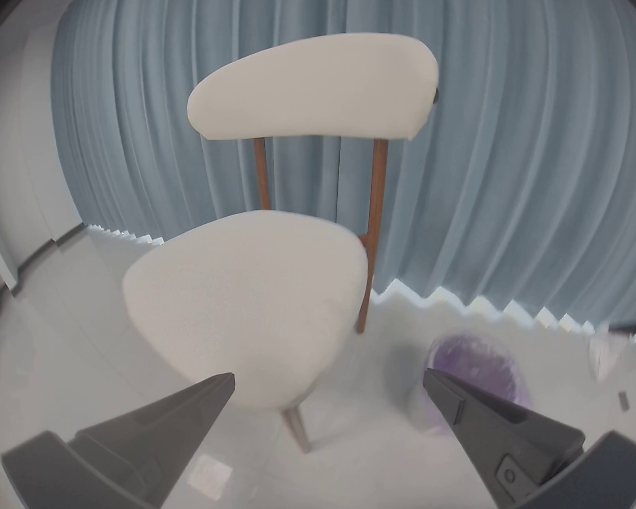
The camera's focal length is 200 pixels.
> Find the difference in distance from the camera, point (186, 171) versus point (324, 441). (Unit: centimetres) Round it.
about 36 cm
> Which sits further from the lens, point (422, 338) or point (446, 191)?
point (422, 338)
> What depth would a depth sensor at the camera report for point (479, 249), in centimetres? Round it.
about 62 cm
